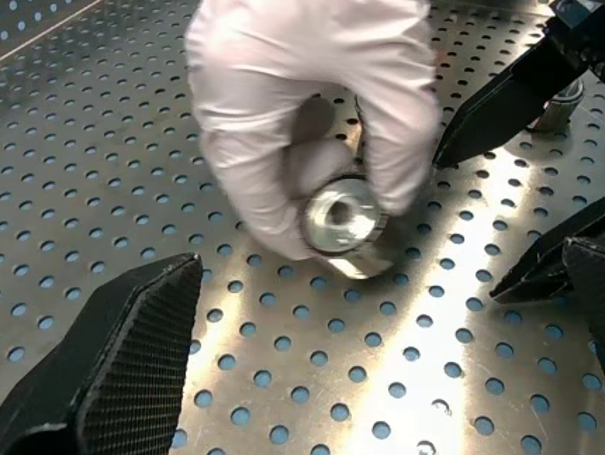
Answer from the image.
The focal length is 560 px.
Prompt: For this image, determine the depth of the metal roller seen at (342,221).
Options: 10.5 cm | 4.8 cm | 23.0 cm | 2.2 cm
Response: 23.0 cm

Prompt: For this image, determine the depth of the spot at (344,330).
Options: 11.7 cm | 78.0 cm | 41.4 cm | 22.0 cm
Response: 22.0 cm

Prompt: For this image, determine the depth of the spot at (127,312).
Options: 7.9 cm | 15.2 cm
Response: 7.9 cm

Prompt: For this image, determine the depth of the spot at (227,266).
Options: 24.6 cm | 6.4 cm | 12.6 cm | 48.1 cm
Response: 24.6 cm

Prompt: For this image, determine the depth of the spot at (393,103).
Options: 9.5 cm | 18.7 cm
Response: 18.7 cm

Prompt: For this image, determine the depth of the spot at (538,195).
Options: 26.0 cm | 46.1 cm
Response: 26.0 cm

